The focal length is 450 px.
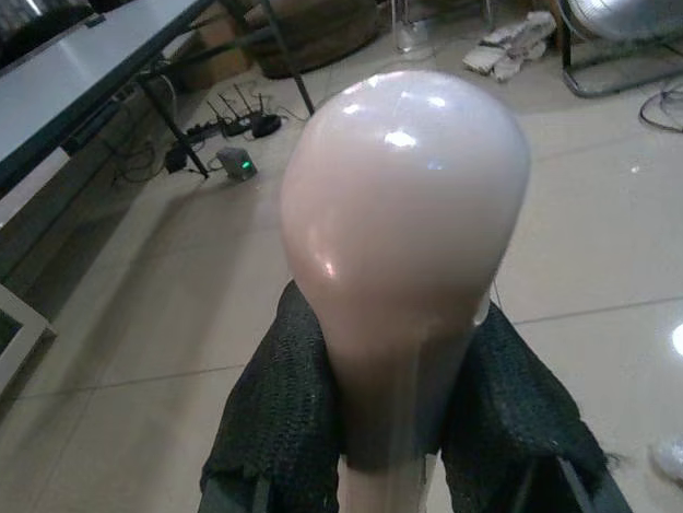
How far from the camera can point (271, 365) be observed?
0.205ft

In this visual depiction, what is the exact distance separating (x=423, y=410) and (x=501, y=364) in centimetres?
1.3

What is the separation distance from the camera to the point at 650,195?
2.869 feet

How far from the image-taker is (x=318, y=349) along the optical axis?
64mm

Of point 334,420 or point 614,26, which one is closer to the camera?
point 334,420

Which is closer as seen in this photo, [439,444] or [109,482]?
[439,444]

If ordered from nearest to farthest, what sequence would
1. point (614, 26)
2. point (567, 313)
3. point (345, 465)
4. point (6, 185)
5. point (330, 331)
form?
point (330, 331) < point (345, 465) < point (6, 185) < point (567, 313) < point (614, 26)

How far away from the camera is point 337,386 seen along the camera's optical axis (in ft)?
0.211

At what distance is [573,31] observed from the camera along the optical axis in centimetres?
117.1

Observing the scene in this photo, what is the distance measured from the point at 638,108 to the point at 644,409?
2.509 feet

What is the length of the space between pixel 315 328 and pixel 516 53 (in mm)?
1607

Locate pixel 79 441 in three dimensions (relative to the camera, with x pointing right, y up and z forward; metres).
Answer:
(-0.586, -0.413, 0.987)

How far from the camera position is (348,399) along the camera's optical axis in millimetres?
66

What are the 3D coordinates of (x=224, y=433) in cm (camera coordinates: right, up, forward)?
(-1.6, -2.4, 5.9)

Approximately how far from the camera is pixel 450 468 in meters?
0.073

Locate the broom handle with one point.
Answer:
(399, 245)

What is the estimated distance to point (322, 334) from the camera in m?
0.064

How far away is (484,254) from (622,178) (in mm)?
1054
